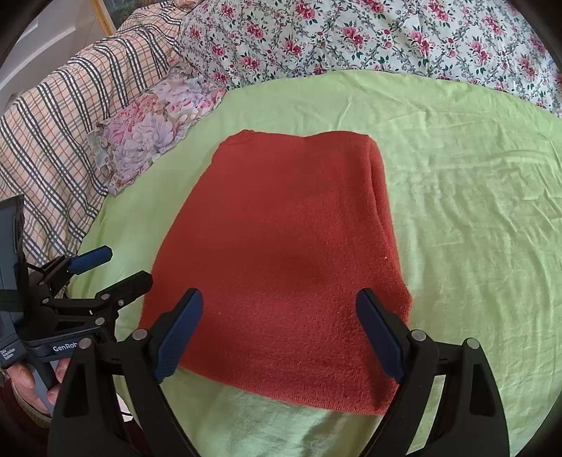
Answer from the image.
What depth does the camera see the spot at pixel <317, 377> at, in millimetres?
116
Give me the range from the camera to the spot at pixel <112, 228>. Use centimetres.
36.6
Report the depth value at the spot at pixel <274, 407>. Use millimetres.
125
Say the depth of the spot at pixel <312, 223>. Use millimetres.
176
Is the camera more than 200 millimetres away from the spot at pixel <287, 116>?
Yes.
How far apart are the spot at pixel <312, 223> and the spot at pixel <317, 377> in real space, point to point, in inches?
4.6
